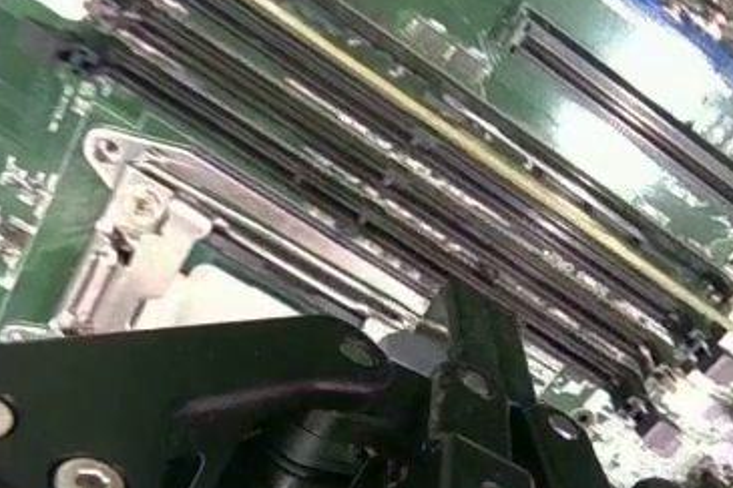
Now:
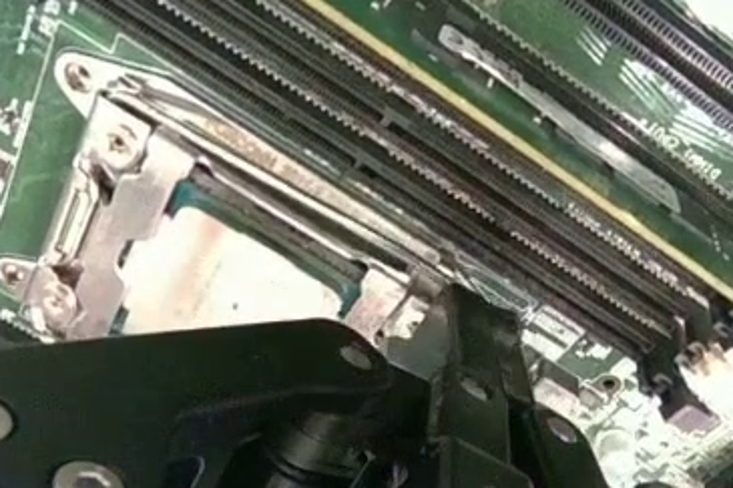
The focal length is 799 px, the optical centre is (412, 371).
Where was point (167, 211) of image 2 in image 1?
[182, 270]
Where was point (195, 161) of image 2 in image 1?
[212, 223]
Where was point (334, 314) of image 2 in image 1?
hidden
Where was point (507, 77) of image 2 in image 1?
[497, 136]
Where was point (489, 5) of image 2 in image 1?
[474, 83]
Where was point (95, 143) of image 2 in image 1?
[119, 207]
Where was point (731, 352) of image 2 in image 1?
[693, 373]
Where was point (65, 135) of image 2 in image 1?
[88, 204]
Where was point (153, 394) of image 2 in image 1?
on the gripper
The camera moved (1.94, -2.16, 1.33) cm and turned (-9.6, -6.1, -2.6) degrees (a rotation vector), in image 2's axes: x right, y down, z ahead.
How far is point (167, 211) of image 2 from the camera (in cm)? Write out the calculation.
In image 1: (182, 270)
Lens distortion: small
Corrected for the turn = (182, 270) rotated by (9.6, 6.1, 2.6) degrees = (273, 125)
Parallax in x = 273 − 167 = 106 px
Pixels from centre = 273 − 412 = -139 px
Depth = (focal length × move right − pixels from centre × move ahead) ÷ parallax = (799 × 1.94 − (-139) × 1.33) ÷ 106 = (1550.06 − (-184.87)) ÷ 106 = 1734.93 ÷ 106 = 16.4 cm
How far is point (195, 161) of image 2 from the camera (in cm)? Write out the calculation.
In image 1: (212, 223)
Lens distortion: small
Corrected for the turn = (212, 223) rotated by (9.6, 6.1, 2.6) degrees = (303, 76)
Parallax in x = 303 − 195 = 108 px
Pixels from centre = 303 − 412 = -109 px
Depth = (focal length × move right − pixels from centre × move ahead) ÷ parallax = (799 × 1.94 − (-109) × 1.33) ÷ 108 = (1550.06 − (-144.97)) ÷ 108 = 1695.03 ÷ 108 = 15.7 cm
